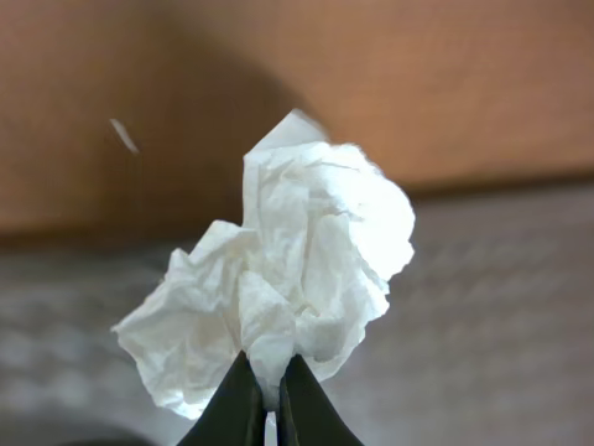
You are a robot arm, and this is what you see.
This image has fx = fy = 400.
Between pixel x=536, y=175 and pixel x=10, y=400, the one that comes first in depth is pixel x=10, y=400.
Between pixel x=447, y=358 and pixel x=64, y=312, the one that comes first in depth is pixel x=64, y=312.
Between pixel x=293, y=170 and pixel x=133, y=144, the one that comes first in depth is pixel x=293, y=170.
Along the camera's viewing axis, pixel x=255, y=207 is 12.9cm out.
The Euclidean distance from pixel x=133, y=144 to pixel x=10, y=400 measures 11.3cm.
